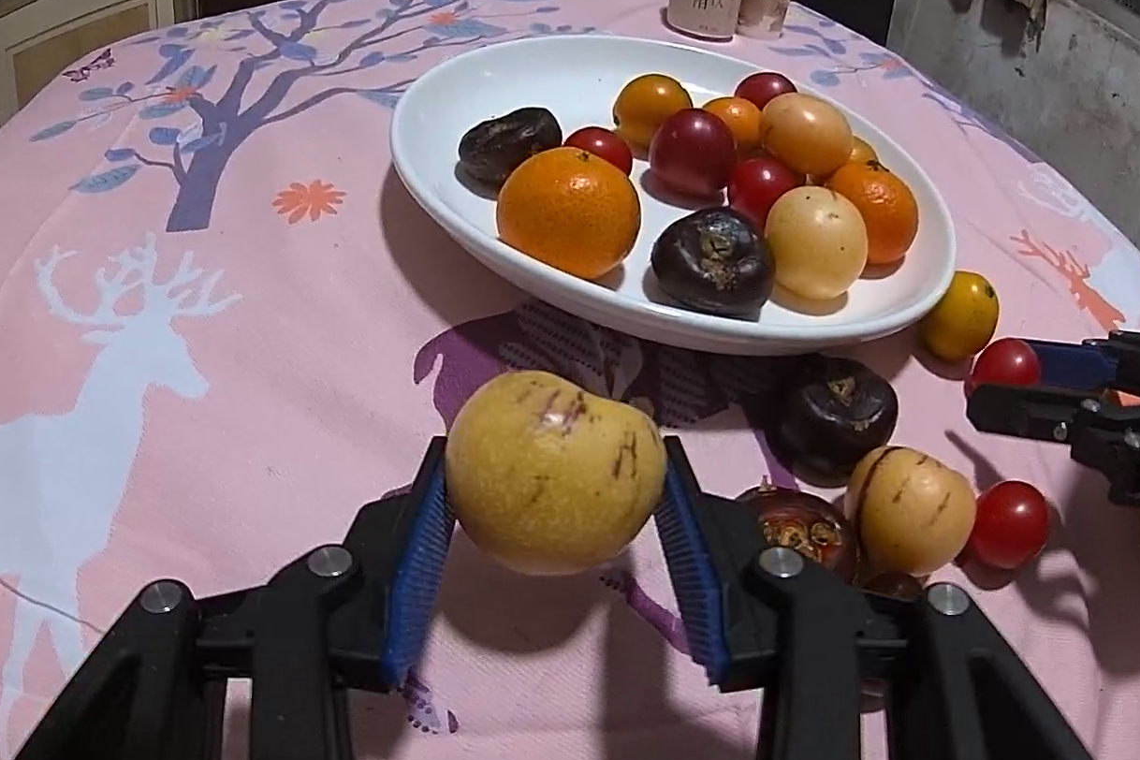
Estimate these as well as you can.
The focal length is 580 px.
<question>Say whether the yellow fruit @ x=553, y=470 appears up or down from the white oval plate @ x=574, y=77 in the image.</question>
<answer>down</answer>
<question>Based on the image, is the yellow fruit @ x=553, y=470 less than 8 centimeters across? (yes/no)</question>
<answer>yes</answer>
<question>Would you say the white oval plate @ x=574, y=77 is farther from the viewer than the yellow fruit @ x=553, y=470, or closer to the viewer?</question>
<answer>farther</answer>
